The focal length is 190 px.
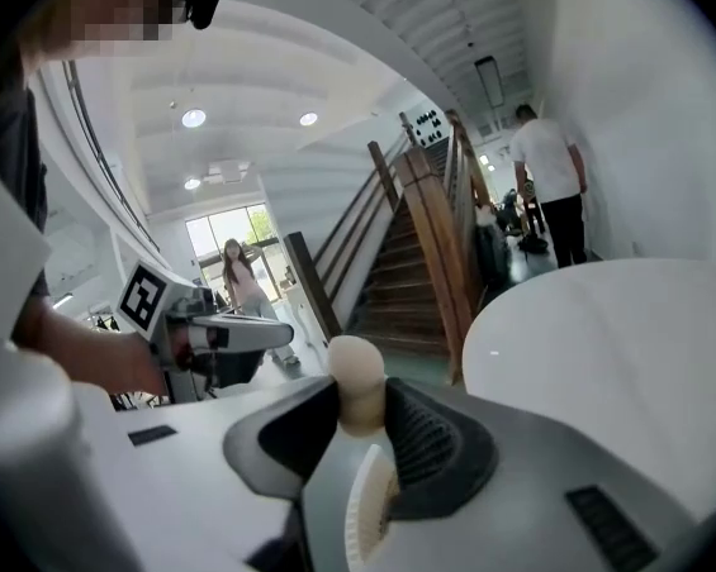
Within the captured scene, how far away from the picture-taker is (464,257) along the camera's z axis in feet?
2.855

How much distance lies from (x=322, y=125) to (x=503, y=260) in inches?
244.34

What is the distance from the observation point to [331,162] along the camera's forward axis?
230.3 cm

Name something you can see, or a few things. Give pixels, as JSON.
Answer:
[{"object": "small cream peg", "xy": [355, 371]}]

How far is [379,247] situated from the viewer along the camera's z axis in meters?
2.640

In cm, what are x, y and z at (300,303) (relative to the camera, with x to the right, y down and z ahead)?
(-69.6, 21.0, 227.6)

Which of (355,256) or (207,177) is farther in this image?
(207,177)

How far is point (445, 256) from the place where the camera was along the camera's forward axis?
82.7cm

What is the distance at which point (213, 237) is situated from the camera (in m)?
5.405

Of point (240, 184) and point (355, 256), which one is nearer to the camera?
point (355, 256)

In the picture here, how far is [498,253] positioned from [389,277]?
127.5cm

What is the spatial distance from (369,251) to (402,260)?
1.633 ft

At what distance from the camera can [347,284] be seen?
2238mm

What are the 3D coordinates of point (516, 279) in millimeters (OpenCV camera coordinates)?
(1919, -80, 1897)

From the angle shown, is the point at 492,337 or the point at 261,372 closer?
the point at 492,337

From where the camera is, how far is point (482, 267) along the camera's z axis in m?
1.865

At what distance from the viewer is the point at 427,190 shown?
75.7 centimetres

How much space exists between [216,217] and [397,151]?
5.987 m
